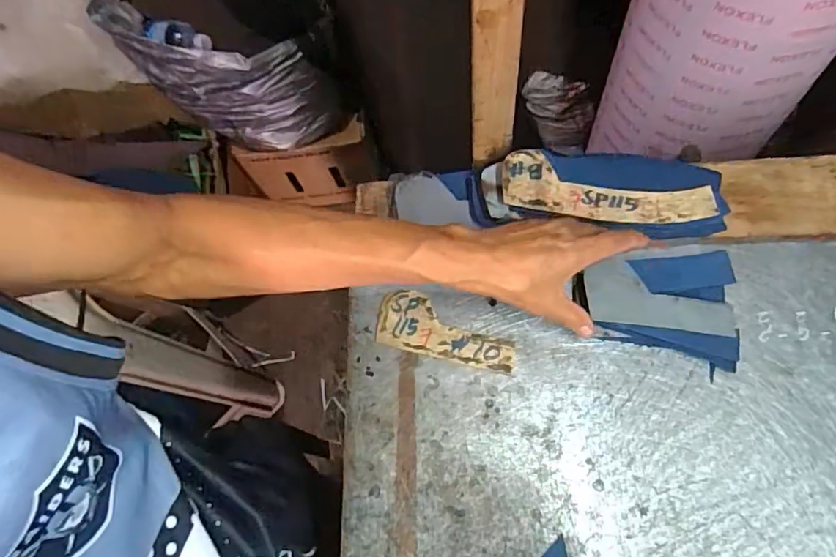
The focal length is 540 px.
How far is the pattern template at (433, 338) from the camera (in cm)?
49.8
